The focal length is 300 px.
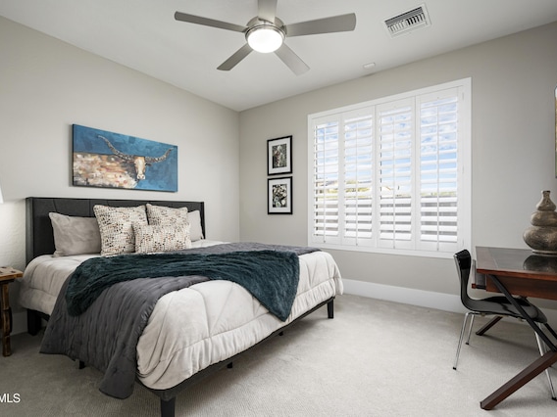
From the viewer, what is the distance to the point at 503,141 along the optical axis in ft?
9.79

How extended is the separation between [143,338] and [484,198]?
322 cm

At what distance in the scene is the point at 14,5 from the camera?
7.68 ft

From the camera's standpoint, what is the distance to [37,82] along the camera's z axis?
2.68 meters

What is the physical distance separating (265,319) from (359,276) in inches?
85.5

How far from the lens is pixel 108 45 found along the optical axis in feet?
9.65

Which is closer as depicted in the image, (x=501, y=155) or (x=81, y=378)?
(x=81, y=378)

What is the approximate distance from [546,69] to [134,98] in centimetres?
413

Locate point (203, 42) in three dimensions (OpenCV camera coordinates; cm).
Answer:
(-73, -162, 291)

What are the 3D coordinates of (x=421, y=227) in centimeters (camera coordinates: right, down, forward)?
(156, 21, 340)

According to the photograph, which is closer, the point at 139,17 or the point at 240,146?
the point at 139,17

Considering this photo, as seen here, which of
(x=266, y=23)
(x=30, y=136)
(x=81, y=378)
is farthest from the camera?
(x=30, y=136)

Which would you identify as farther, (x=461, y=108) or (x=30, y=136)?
(x=461, y=108)

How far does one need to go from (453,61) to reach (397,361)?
299cm

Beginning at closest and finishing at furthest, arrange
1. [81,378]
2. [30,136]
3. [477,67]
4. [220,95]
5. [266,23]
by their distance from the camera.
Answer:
[81,378] → [266,23] → [30,136] → [477,67] → [220,95]

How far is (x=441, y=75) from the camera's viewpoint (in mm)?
3298

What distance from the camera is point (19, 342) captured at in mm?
2394

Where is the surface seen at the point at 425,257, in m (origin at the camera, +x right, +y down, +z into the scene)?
(1.60, 0.54, 3.40)

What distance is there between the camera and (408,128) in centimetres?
346

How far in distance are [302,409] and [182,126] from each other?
11.7 ft

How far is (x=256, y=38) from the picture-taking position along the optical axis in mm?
2317

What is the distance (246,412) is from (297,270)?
102 centimetres

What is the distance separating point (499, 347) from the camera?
2407mm
